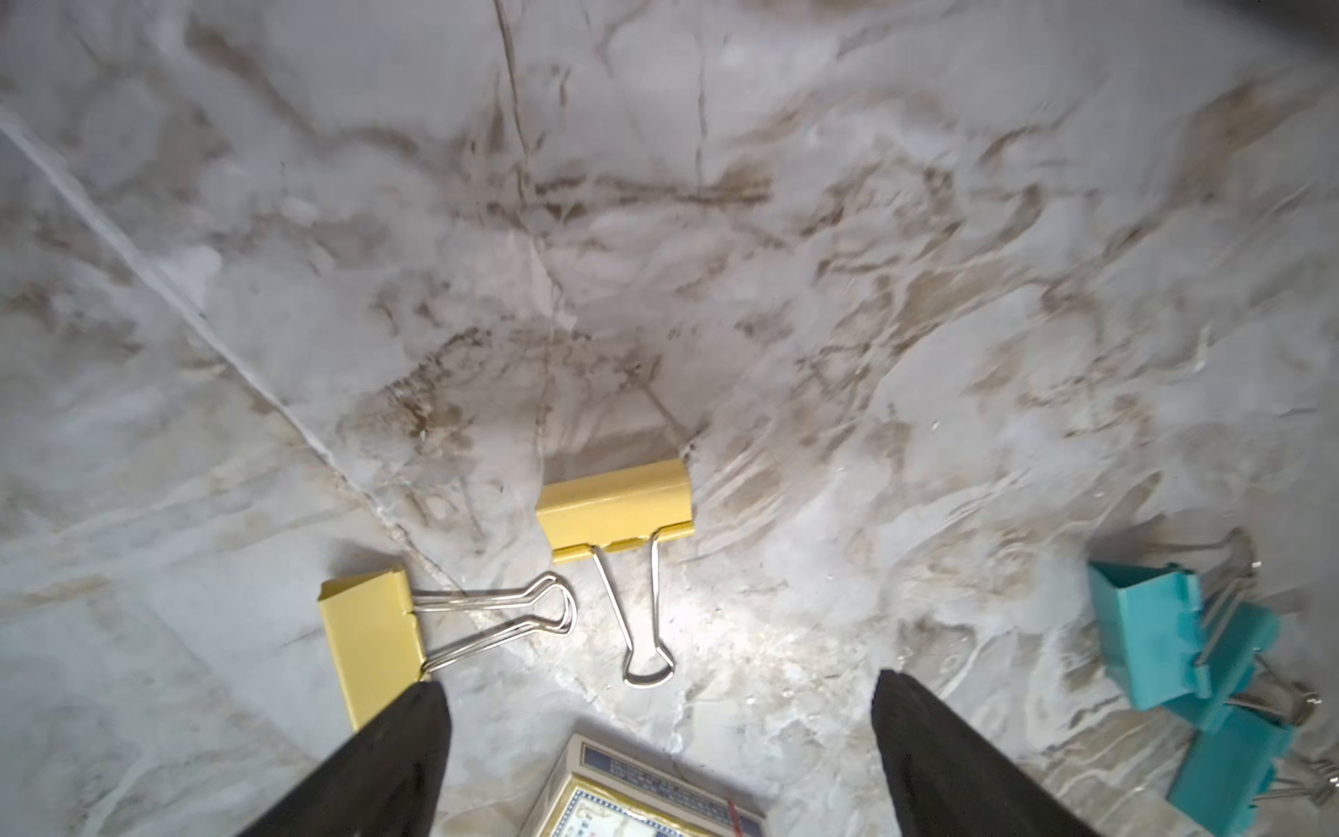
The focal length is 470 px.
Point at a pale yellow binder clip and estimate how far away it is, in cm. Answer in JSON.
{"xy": [621, 510], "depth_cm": 16.0}
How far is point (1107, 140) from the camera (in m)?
0.169
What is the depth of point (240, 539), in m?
0.161
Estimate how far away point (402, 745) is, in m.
0.079
